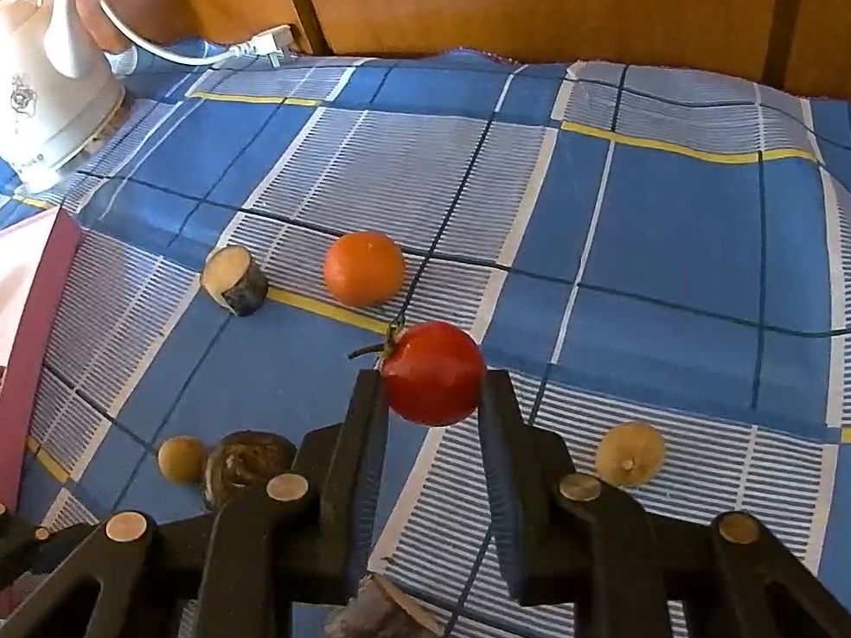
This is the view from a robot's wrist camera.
**Which of the small orange fruit seen at 363,265 or the kettle could the wrist camera touch with a longer straight move?**
The kettle

**Which way, right or left in the camera view, would the kettle need to slide to close the horizontal gap with the small orange fruit seen at 363,265?**
Right

**If a portrait-mode effect kept the foreground crisp and blurred the background, which of the small orange fruit seen at 363,265 or the kettle would end up blurrier?**
The kettle

**Would pushing the kettle to the left, as seen from the camera, move it toward the red tomato seen at 435,366?**
No

**If the robot finishes with the red tomato seen at 435,366 and moves on to the small tan fruit seen at 632,449, is its sideways motion in the image to the left or right?**
Right

**After the small tan fruit seen at 632,449 and the small orange fruit seen at 363,265 trade places, the small orange fruit seen at 363,265 ends up on which side of where it started in the image, right or left?**
Right

